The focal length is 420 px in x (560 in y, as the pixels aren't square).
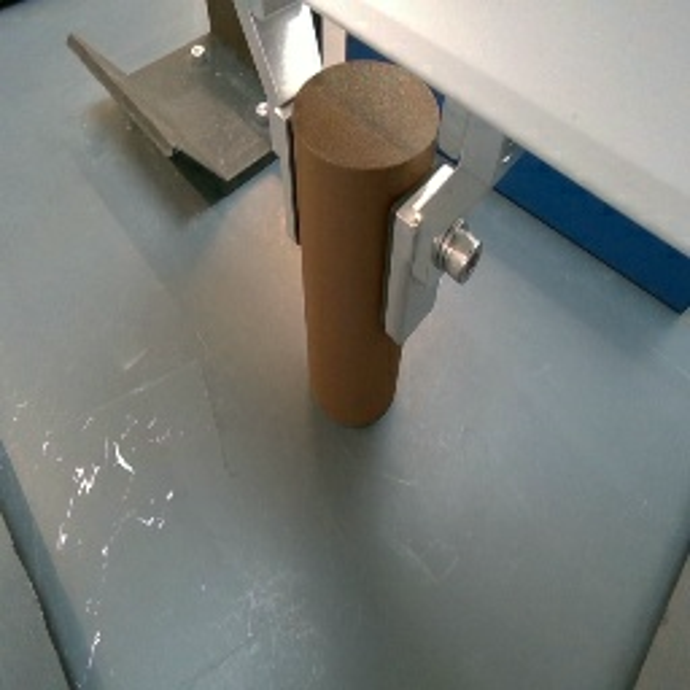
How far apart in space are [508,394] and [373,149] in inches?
4.72

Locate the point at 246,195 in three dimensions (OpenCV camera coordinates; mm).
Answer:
(-53, -66, 247)

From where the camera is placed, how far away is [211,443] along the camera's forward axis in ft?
0.59

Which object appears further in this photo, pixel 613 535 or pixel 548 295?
pixel 548 295

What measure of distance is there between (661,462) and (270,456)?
6.51 inches

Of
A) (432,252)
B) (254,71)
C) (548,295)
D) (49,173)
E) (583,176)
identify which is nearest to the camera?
(583,176)

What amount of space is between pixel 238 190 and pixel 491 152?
18.5 cm

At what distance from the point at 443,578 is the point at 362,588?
30mm

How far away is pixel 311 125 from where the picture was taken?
11.3 cm

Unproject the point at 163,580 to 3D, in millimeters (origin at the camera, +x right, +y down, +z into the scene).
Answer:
(-65, 66, 155)

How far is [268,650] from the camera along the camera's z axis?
14.5 cm

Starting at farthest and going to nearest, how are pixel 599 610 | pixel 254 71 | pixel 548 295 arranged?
pixel 254 71, pixel 548 295, pixel 599 610

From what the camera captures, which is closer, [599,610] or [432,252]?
[432,252]

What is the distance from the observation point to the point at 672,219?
0.06 meters

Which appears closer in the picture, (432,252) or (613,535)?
(432,252)

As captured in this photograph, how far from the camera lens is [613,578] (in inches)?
6.15

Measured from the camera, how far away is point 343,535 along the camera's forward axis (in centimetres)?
16.3

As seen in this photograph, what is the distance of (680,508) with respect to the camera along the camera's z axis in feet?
0.55

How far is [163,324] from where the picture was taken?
20.6cm

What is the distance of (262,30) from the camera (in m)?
0.12

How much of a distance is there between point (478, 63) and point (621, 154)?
1.01 inches

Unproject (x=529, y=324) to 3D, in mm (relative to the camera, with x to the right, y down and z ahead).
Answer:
(95, -7, 208)

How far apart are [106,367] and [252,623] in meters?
0.11
